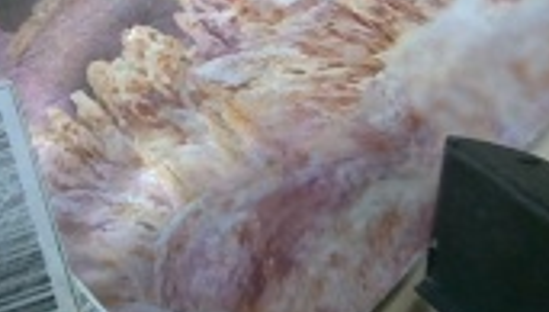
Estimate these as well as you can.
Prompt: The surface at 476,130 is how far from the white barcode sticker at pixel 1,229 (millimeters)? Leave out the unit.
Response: 79

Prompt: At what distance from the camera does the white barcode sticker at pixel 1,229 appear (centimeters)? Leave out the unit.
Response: 10.4

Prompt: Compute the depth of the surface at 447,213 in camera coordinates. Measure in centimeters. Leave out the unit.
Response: 9.4

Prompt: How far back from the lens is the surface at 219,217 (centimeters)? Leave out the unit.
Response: 11.2

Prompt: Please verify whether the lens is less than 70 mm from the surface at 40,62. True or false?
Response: false

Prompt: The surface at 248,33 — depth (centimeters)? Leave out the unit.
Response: 11.9

